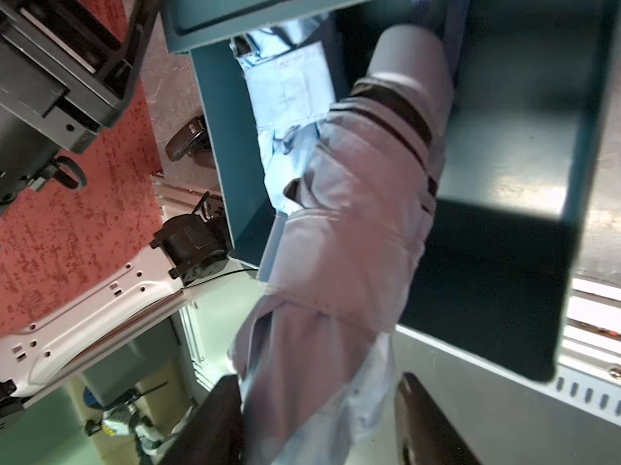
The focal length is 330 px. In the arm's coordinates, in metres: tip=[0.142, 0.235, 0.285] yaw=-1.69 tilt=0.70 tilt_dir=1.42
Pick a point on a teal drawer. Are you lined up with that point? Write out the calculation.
Teal drawer: at (490, 288)
Where the gripper would land if lowered vertically: (315, 395)
Offset right in the image ≈ 0.022 m
Offset up in the image ≈ -0.017 m (measured in the arm's xy plane; from this camera angle, the point appears above the landing spot)
Image right, in the arm's axes = (cos(yaw), sin(yaw)) = (cos(-1.69), sin(-1.69)) = (-0.119, -0.993)
Image up, in the arm's axes = (-sin(yaw), cos(yaw)) = (0.993, -0.119)
Move = offset right × image right + offset up × image up = 0.022 × (-0.119, -0.993) + (-0.017) × (0.993, -0.119) = (-0.019, -0.020) m
New position = tip + move = (0.142, 0.235) + (-0.019, -0.020) = (0.123, 0.215) m
Distance to move = √((-0.019)² + (-0.020)²) = 0.028 m
Lined up (within 0.02 m)? 0.028 ≥ 0.02, so no
